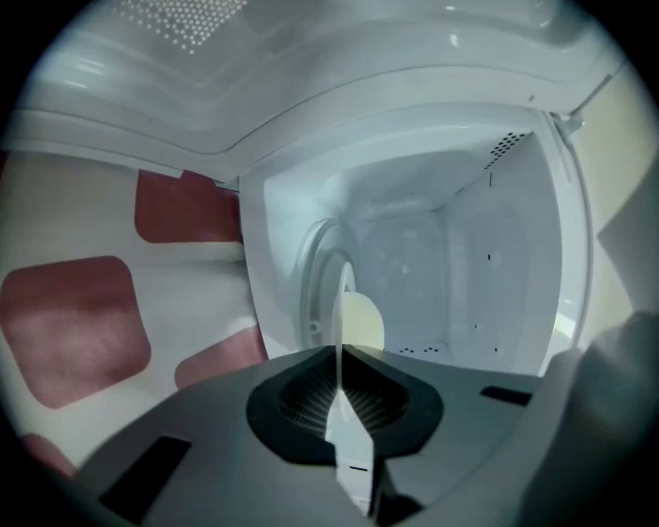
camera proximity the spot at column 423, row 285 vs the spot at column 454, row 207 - the spot at column 454, row 207
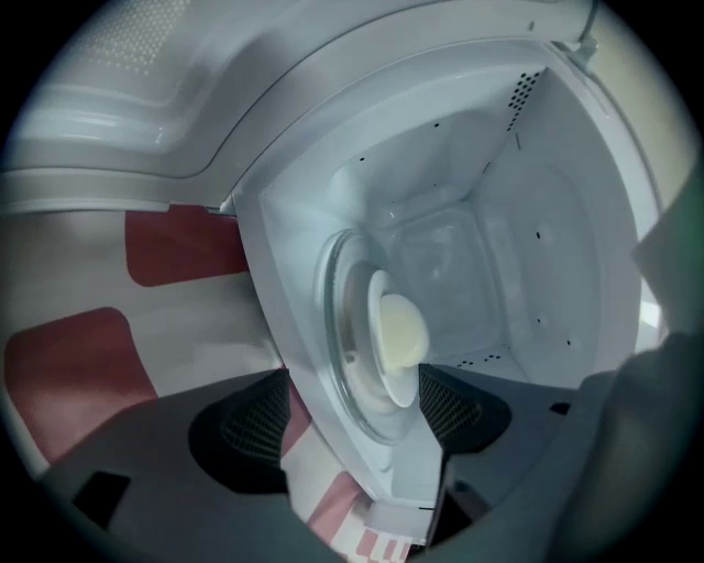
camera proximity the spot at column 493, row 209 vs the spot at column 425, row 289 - the spot at column 493, row 209
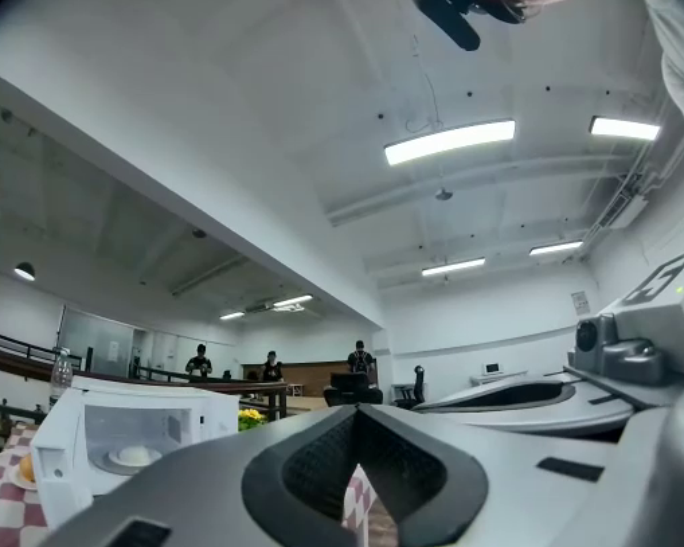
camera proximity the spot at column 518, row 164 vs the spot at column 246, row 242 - the spot at column 246, row 242
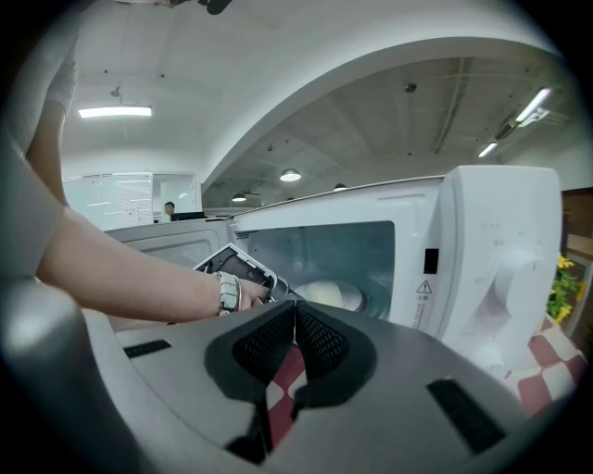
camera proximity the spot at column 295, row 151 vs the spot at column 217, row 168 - the spot at column 217, row 168
